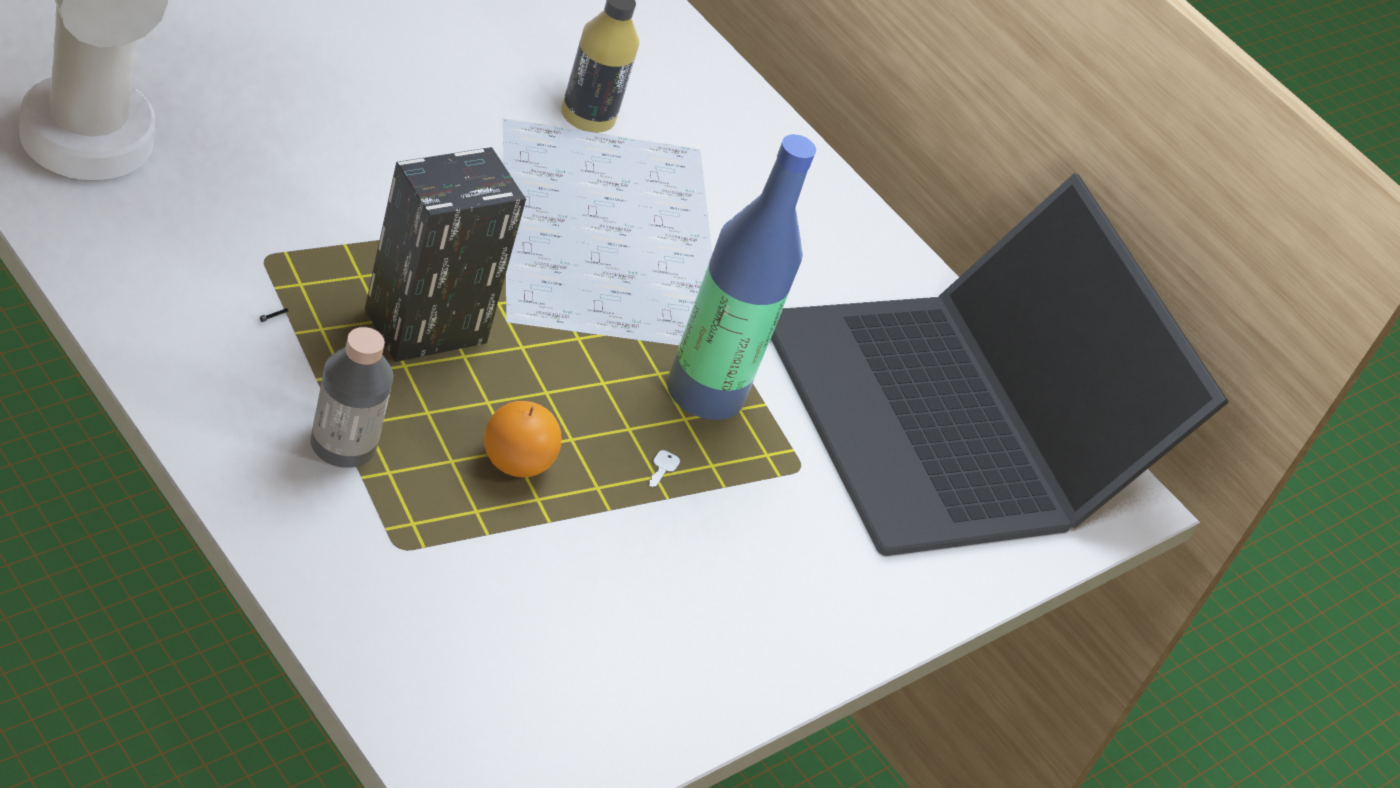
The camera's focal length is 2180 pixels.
**Question:** Report the point-to-point distance between the laptop at (1001, 386) and pixel (594, 581).
Options: 0.50 m | 0.27 m
**Answer:** 0.50 m

**Question:** Between the laptop at (1001, 386) and the bottle at (352, 401), which is further from where the shot was taken?
Options: the laptop | the bottle
**Answer:** the laptop

**Question:** Could you estimate how far pixel (374, 344) is from the camera?
Options: 2.71 m | 1.79 m
**Answer:** 1.79 m

**Question:** How far does the camera sit from the box at (443, 252)?
Options: 1.87 m | 4.02 m
**Answer:** 1.87 m

**Question:** Camera distance of pixel (594, 581)?
Options: 1.07 m | 5.44 m | 1.84 m | 3.16 m
**Answer:** 1.84 m

